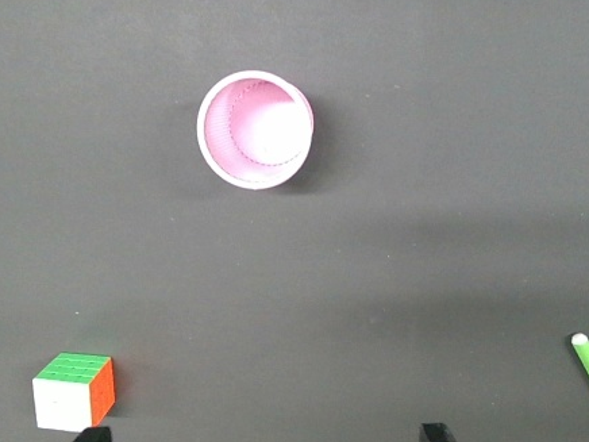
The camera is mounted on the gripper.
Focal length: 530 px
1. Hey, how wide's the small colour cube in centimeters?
8.2
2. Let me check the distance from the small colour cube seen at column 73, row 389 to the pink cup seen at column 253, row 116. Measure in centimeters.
33.4
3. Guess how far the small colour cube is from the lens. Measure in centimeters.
54.2
